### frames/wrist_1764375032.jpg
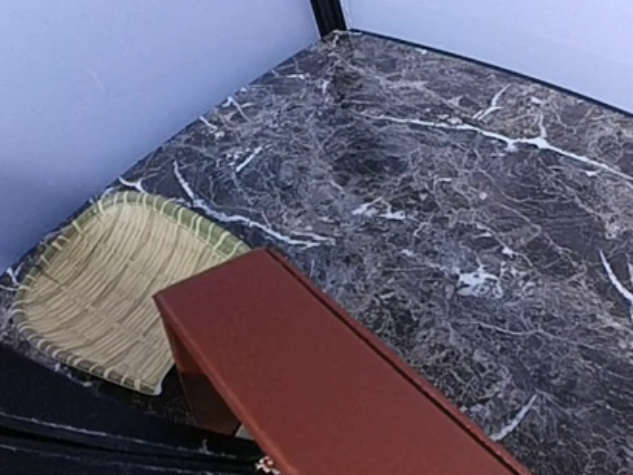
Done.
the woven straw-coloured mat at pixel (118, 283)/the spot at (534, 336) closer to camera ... the spot at (534, 336)
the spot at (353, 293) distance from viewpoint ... 37.2 centimeters
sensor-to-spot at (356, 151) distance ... 48.4 centimeters
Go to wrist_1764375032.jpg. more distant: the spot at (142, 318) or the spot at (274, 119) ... the spot at (274, 119)
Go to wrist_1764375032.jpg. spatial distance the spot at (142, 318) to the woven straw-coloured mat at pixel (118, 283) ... 6.1 centimeters
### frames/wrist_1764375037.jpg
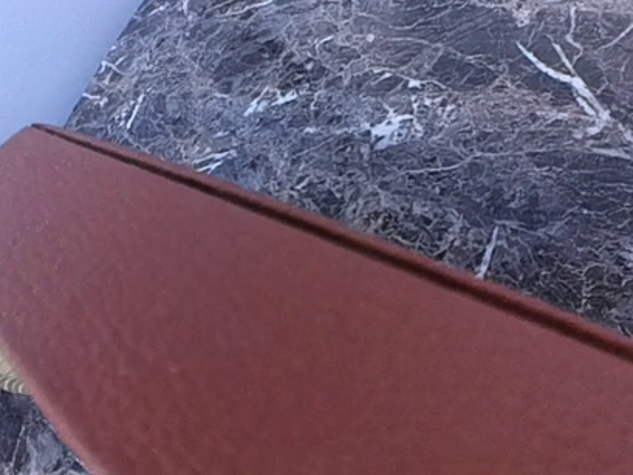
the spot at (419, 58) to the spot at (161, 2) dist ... 36.0 centimeters
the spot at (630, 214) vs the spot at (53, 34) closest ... the spot at (630, 214)
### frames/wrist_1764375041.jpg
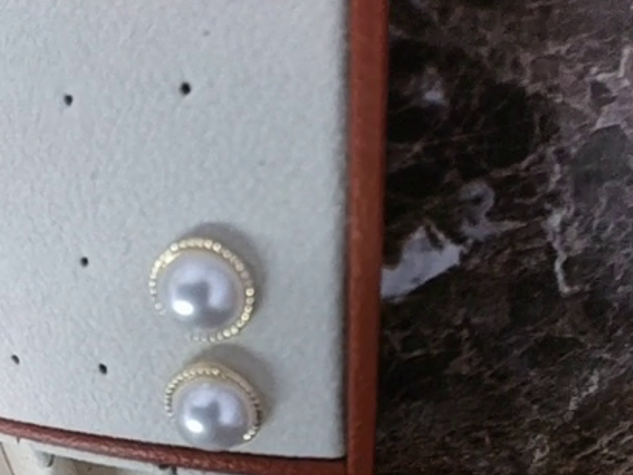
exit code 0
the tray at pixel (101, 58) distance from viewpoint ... 4.9 centimeters
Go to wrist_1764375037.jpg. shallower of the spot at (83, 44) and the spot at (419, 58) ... the spot at (419, 58)
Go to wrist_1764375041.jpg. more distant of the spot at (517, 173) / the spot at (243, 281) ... the spot at (517, 173)
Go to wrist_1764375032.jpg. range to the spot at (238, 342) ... 9.5 centimeters
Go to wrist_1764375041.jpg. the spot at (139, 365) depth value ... 5.8 centimeters
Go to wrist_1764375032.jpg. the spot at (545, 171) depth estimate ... 40.6 centimeters
